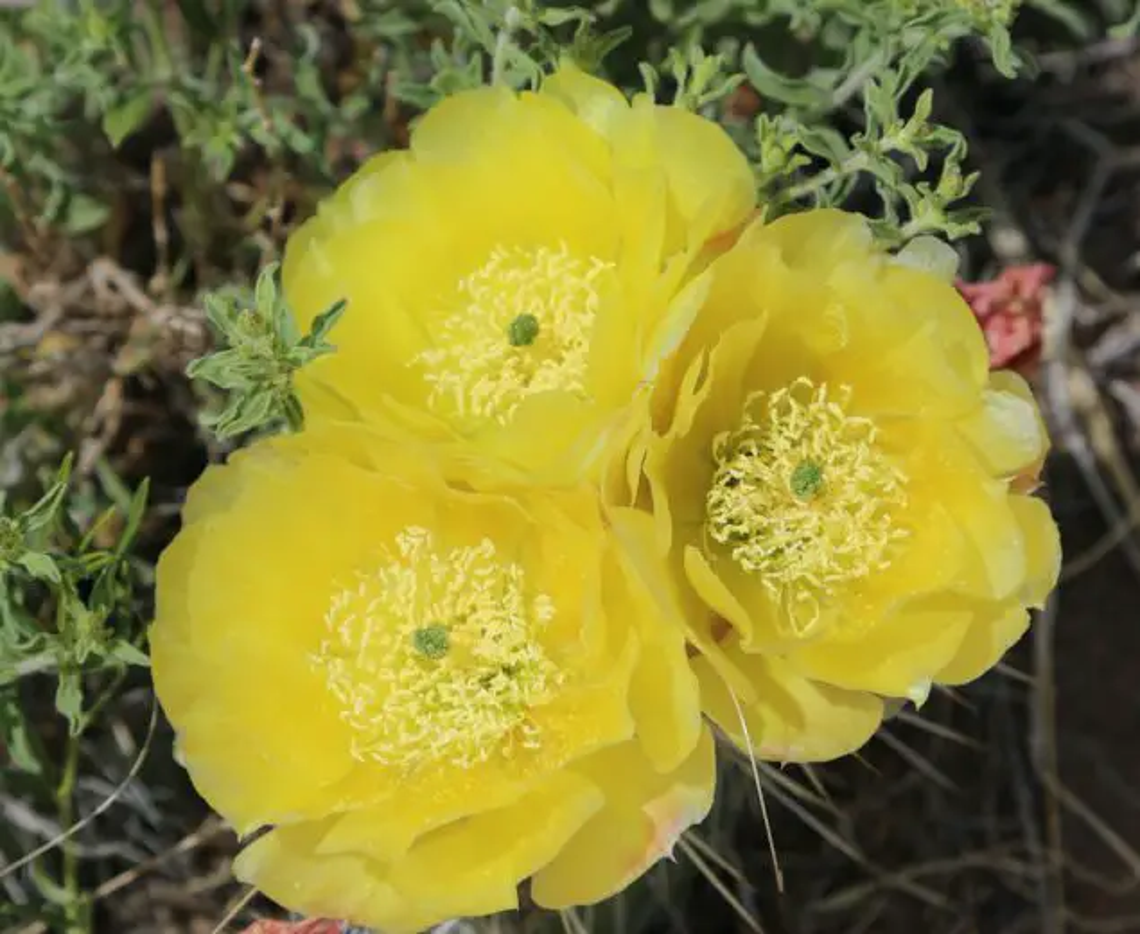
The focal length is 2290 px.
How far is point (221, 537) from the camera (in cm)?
31.0
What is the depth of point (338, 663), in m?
0.32
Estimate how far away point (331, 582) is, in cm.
32.2
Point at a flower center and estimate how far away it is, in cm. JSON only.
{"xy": [805, 496], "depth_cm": 31.5}
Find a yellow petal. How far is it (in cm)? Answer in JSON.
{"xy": [657, 658], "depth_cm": 29.7}
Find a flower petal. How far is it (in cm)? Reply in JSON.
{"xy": [787, 712], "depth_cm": 30.7}
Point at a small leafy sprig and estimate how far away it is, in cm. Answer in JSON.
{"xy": [259, 356], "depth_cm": 30.4}
